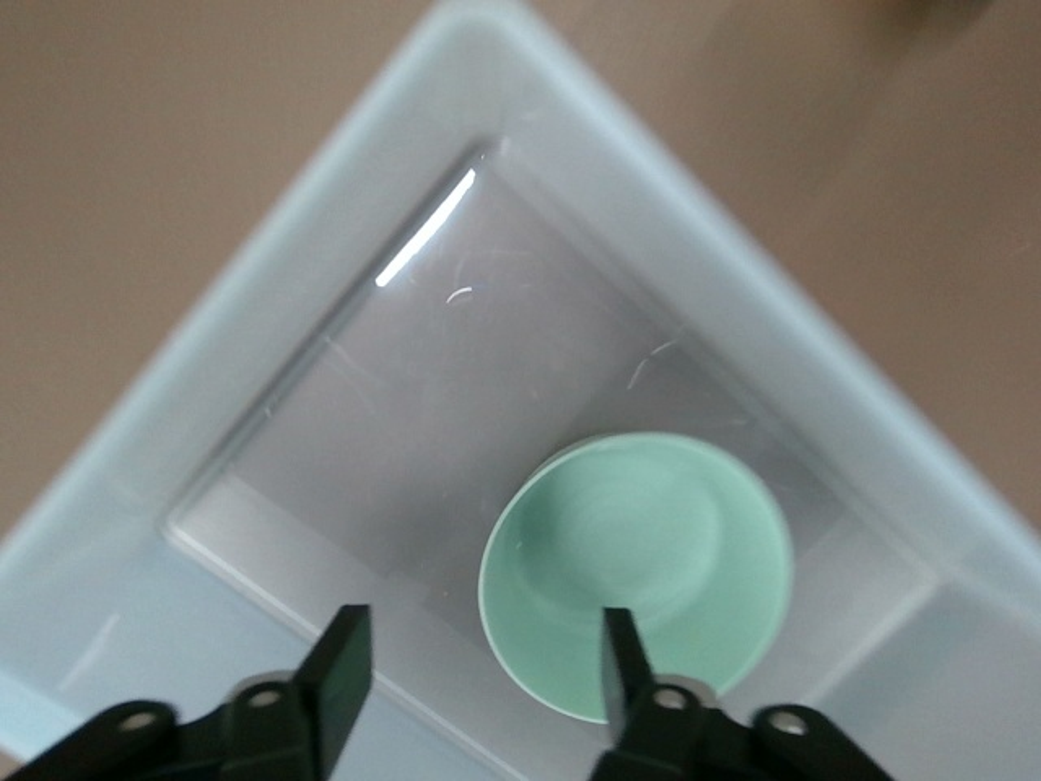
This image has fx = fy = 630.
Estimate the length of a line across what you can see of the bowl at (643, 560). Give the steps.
Actual size: about 12.1 cm
Edges: (479, 607), (789, 537)
Apparent size = sqrt((789 - 479)^2 + (607 - 537)^2) = 318 px
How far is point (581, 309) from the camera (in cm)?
25.6
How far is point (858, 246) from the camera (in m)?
0.257
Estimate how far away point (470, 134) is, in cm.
23.2
